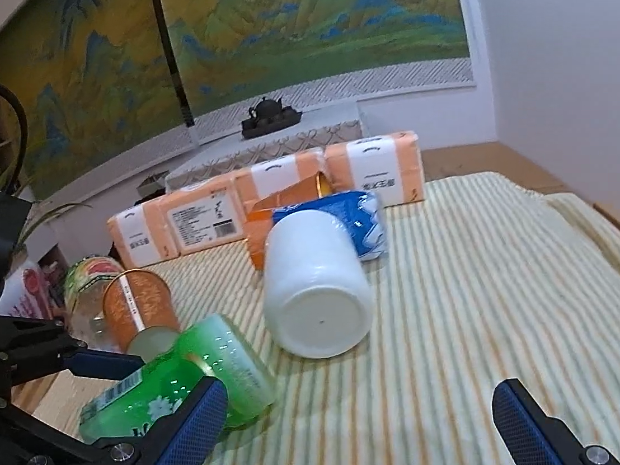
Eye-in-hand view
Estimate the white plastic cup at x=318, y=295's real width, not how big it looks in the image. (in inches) Best guess: 2.6 inches.
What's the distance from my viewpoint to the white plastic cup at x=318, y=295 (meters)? Somewhere near 0.200 meters.
